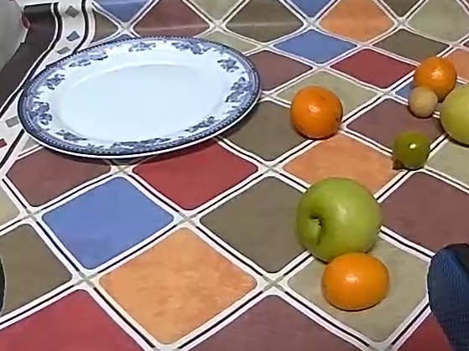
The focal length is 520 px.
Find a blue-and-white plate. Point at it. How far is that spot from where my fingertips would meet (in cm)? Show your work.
Where the fingertips would meet: at (214, 235), depth ≈ 13.1 cm
Blue-and-white plate: at (130, 96), depth ≈ 47.0 cm
Ahead = object depth − fingertip depth = 47.0 − 13.1 = 33.9 cm
Right of the fingertips ≈ -7.8 cm
Down from the fingertips ≈ -3.9 cm
Total distance = √(ahead² + right² + down²) = √(33.9² + (-7.8)² + (-3.9)²) = 35.0 cm
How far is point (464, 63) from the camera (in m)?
0.500
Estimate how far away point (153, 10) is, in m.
0.594
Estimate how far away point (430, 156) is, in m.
0.369
